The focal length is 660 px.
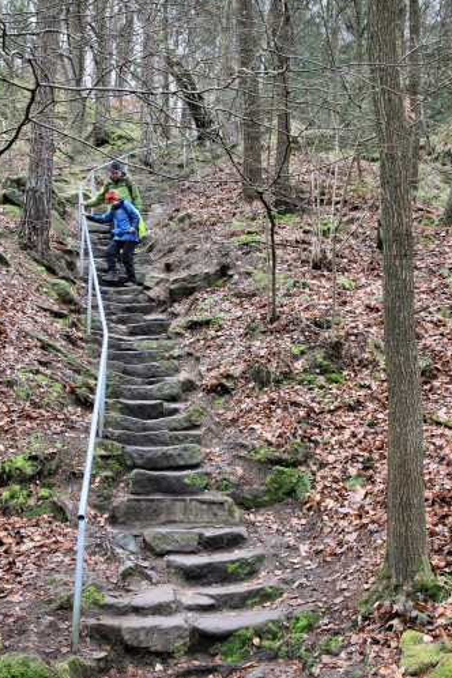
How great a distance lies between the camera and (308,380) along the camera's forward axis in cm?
883

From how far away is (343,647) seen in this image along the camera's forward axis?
497 centimetres

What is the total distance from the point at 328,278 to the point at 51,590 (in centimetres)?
707

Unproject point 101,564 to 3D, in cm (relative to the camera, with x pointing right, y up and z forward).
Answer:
(-120, -217, 630)

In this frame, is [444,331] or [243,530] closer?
[243,530]

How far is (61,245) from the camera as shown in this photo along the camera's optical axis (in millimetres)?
13689

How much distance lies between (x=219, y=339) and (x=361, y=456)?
3742 mm

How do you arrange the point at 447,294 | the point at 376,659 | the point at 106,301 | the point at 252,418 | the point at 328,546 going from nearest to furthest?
1. the point at 376,659
2. the point at 328,546
3. the point at 252,418
4. the point at 447,294
5. the point at 106,301

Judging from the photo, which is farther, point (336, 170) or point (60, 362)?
point (336, 170)

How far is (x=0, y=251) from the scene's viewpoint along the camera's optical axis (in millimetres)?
11300

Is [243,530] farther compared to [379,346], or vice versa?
[379,346]

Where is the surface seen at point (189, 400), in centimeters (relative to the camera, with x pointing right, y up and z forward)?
(-52, -89, 942)

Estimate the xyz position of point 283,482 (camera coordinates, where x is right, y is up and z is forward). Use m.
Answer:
(0.66, -1.65, 7.60)

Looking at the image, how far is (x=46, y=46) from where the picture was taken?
17.4ft

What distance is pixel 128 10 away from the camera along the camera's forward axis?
573cm

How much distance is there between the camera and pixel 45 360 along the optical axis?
904 centimetres

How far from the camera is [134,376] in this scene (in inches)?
392

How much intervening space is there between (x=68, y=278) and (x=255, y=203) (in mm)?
4586

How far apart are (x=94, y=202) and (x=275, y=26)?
15.5 ft

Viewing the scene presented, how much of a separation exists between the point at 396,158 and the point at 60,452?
15.6 feet

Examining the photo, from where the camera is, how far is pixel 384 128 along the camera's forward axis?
527 centimetres

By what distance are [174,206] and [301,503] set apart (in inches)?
451

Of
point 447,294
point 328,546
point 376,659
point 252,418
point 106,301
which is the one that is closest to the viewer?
point 376,659
